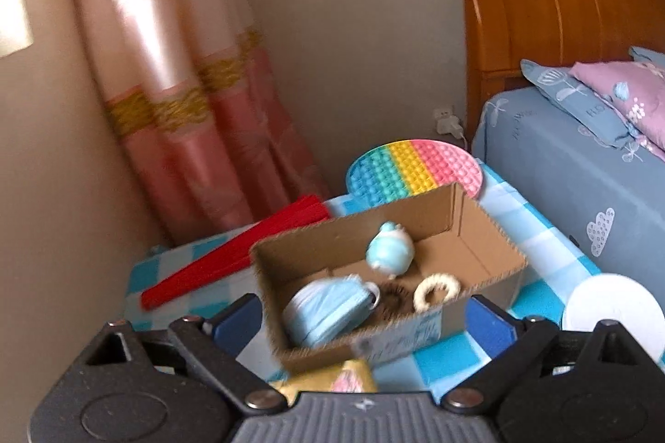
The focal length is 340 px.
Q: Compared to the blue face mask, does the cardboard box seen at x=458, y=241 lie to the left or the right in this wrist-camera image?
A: Right.
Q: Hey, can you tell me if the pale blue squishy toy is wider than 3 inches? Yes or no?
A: No.
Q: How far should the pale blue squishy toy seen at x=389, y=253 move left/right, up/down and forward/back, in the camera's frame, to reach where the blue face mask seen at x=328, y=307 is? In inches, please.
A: 2.2 inches left, 1.7 inches down and 1.7 inches back.
